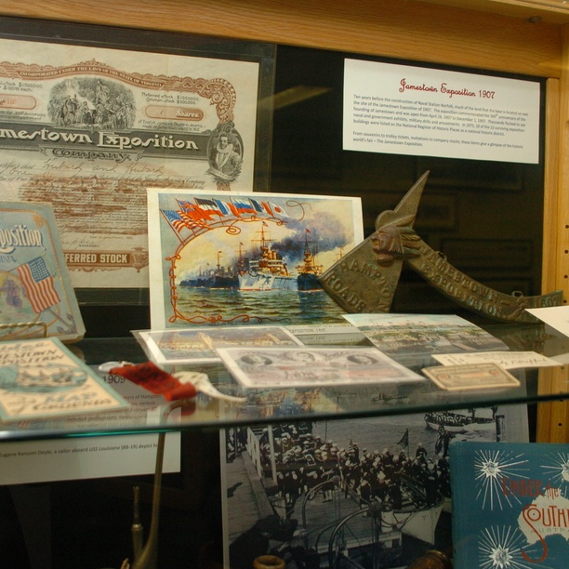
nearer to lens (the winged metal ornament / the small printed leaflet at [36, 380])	the small printed leaflet
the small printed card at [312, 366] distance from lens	69cm
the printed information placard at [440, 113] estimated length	19cm
